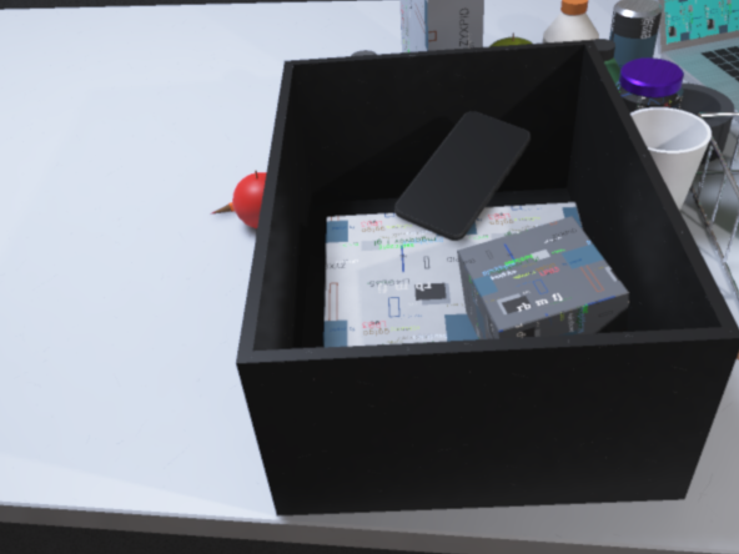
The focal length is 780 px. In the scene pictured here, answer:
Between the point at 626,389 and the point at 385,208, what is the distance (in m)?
0.419

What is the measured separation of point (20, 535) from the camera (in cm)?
134.1

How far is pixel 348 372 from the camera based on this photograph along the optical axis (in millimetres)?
473

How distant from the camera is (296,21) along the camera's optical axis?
1.248 meters

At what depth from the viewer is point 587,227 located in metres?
0.776

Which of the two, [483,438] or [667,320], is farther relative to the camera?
[667,320]

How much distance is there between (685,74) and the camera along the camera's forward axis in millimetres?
1017

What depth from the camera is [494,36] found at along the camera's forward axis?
115.8cm

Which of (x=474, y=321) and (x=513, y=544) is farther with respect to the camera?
(x=474, y=321)

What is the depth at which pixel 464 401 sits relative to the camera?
1.614 feet

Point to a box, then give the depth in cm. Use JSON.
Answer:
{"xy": [541, 285], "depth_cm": 54.1}

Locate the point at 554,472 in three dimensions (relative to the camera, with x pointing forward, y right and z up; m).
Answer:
(0.544, 0.130, -0.137)

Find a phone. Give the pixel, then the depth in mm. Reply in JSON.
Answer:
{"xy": [462, 175], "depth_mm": 713}

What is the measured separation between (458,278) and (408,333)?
0.070m

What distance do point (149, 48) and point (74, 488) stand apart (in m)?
0.806

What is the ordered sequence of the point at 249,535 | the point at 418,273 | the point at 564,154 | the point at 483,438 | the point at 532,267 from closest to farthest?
the point at 483,438 < the point at 532,267 < the point at 249,535 < the point at 418,273 < the point at 564,154

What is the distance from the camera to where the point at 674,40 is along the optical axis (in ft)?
3.478

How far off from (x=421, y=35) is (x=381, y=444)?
1.714 ft

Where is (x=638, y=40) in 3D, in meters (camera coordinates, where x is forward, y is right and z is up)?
(0.894, 0.307, 0.270)
